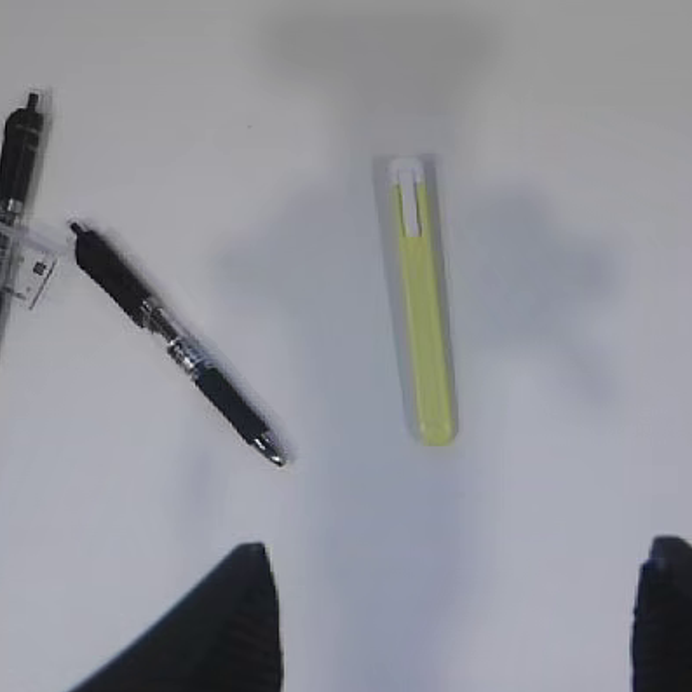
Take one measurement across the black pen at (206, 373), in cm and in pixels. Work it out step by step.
Physical size ≈ 13.7 cm
Endpoints: (77, 238), (284, 455)
Apparent size = √((284 − 77)² + (455 − 238)²) = 300 px
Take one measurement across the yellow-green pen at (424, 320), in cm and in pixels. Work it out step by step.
Physical size ≈ 12.8 cm
Endpoints: (407, 157), (438, 444)
Apparent size = √((438 − 407)² + (444 − 157)²) = 289 px
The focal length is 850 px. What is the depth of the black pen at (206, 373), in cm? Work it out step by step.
Distance = focal length × physical size ÷ apparent size = 850 × 13.7 ÷ 300 = 38.8 cm
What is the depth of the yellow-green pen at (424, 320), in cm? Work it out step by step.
Distance = focal length × physical size ÷ apparent size = 850 × 12.8 ÷ 289 = 37.6 cm
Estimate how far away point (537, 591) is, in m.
0.372
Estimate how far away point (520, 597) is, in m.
0.372
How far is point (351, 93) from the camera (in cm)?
39.4
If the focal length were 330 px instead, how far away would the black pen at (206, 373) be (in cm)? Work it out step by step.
Distance = focal length × physical size ÷ apparent size = 330 × 13.7 ÷ 300 = 15.1 cm
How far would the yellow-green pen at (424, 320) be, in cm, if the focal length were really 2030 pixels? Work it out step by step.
Distance = focal length × physical size ÷ apparent size = 2030 × 12.8 ÷ 289 = 89.9 cm
